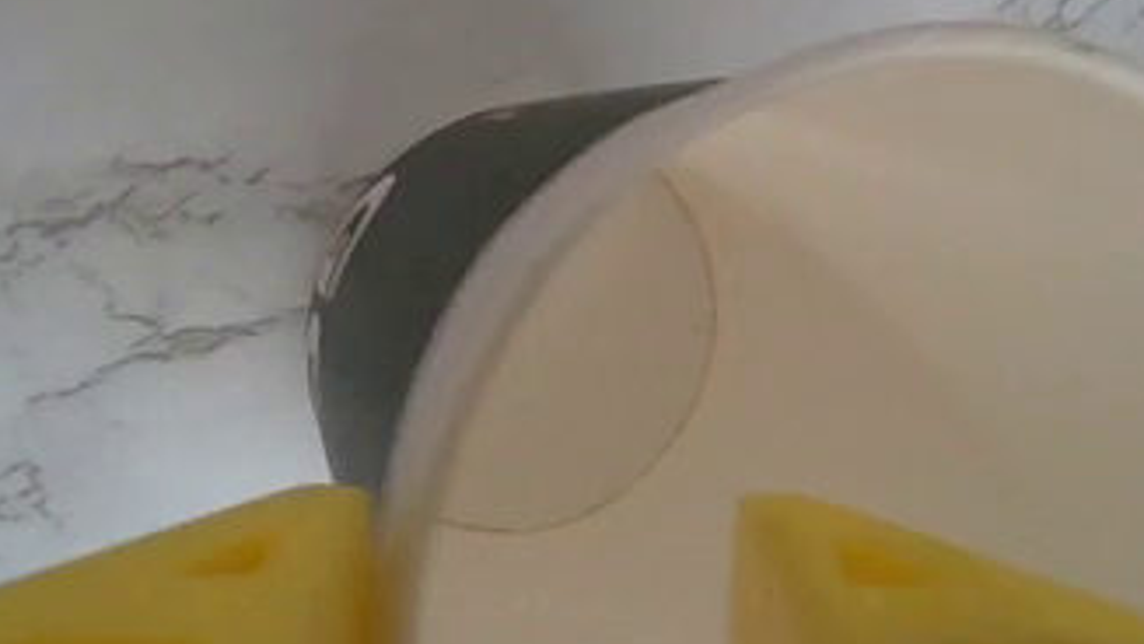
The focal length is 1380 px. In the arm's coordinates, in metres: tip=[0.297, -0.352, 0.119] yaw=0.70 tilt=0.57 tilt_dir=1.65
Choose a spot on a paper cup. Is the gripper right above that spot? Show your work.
Paper cup: pixel (956, 281)
Where the gripper would land: (307, 308)
Offset right in the image ≈ 0.061 m
Offset up in the image ≈ 0.010 m
Image right, in the arm's axes = (cos(yaw), sin(yaw)) = (cos(0.70), sin(0.70)) = (0.765, 0.644)
Image up, in the arm's axes = (-sin(yaw), cos(yaw)) = (-0.644, 0.765)
Move = offset right · image right + offset up · image up = 0.061 · (0.765, 0.644) + 0.010 · (-0.644, 0.765) = (0.040, 0.047) m
Target = tip + move = (0.297, -0.352) + (0.040, 0.047) = (0.337, -0.305) m
Distance to move = √(0.040² + 0.047²) = 0.062 m
Lined up (within 0.02 m)? 0.062 ≥ 0.02, so no
